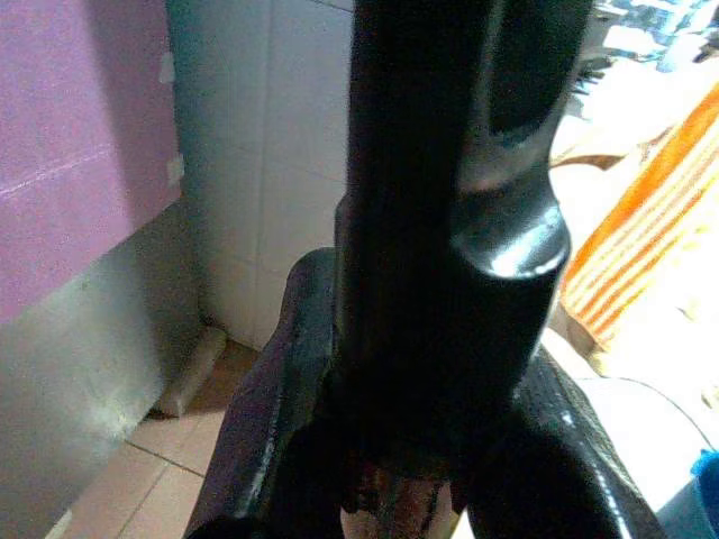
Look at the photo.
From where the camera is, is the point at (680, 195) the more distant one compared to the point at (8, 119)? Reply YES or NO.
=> YES.
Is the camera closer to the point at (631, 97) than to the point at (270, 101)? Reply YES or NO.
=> NO.
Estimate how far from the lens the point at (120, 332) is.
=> 69.4 cm.
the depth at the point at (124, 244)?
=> 61.9 cm.
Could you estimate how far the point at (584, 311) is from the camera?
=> 117.5 cm.
